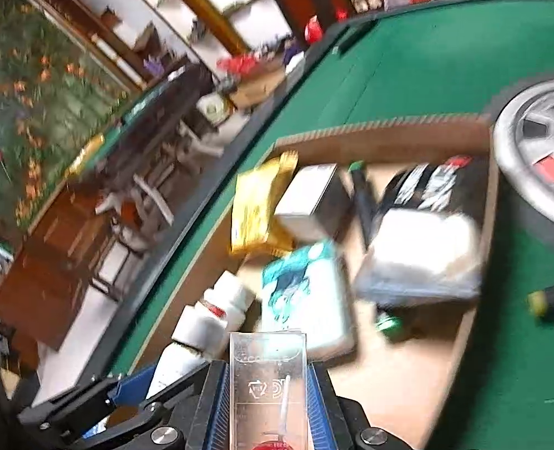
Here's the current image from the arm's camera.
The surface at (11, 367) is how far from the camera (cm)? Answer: 215.5
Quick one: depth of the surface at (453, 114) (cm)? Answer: 25.4
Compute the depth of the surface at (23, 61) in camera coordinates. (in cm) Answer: 210.4
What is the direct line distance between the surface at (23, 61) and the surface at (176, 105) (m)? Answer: 1.904
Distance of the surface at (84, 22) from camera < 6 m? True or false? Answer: true
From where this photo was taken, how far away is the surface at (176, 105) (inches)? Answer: 65.2
